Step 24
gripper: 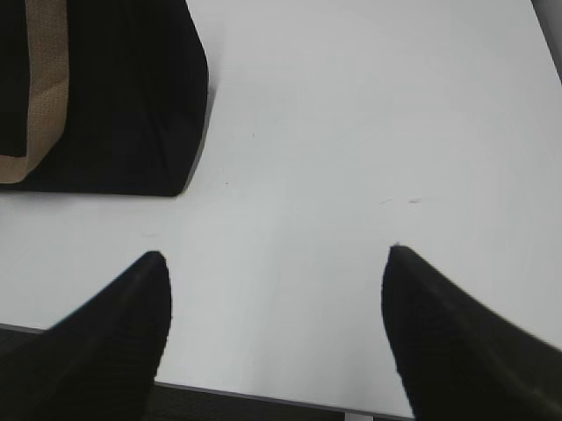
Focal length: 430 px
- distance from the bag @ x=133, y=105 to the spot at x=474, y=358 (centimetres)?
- roughly 29.4 cm
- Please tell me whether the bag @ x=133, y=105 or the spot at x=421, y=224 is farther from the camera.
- Farther: the spot at x=421, y=224
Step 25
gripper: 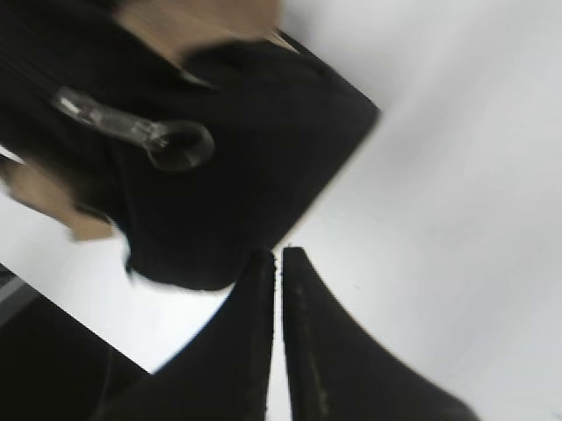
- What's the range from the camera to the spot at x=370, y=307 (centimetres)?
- That's 31.5 cm.
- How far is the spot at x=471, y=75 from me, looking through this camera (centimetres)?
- I'd say 29.3 cm.
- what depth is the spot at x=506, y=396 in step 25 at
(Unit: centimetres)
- I'd say 30.8 cm.
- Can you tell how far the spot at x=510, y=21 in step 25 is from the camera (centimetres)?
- It's roughly 28.7 cm from the lens.
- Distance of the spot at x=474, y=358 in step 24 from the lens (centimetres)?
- About 7.2 cm.
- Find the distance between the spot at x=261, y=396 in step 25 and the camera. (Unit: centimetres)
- Close to 6.0 cm.
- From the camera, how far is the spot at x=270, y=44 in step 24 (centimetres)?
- Looks like 52.8 cm.
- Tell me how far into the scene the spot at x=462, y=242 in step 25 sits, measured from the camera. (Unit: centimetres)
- Somewhere near 30.3 cm.
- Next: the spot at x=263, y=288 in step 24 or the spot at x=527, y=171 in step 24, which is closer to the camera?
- The nearer one is the spot at x=263, y=288 in step 24.
